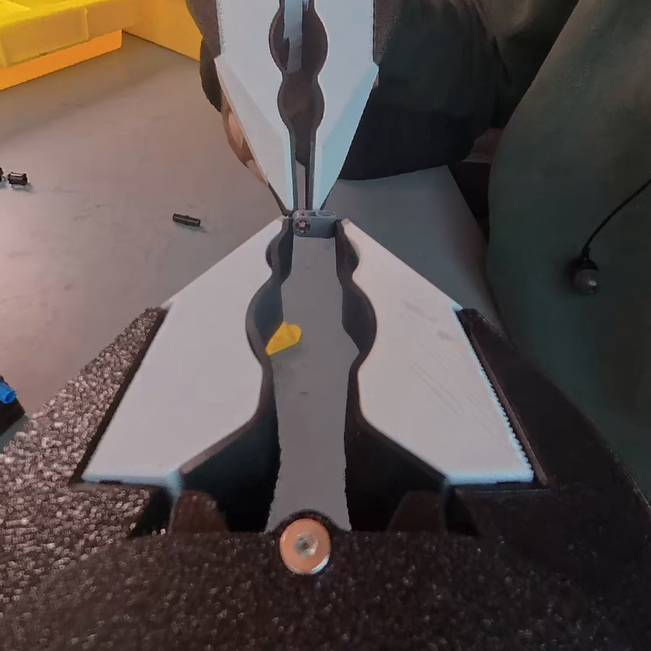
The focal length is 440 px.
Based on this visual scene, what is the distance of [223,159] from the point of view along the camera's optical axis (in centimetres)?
30.3

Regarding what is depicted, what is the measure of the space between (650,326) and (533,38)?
24.1cm

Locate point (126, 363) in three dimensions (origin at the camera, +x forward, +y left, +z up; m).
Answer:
(0.083, 0.038, -0.006)

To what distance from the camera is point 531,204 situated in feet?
0.800

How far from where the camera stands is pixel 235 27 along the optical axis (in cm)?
15.0

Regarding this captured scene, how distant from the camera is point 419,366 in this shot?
0.084 metres

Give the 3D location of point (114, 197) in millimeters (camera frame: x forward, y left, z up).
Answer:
(257, 131, 81)

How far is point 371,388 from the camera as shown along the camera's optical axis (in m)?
0.080

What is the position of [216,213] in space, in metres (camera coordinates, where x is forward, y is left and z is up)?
(0.268, 0.070, 0.073)

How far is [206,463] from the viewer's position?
0.068 metres

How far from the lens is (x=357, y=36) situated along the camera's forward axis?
0.157 m

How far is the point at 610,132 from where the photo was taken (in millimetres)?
203

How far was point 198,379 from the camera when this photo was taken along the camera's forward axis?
0.263 feet
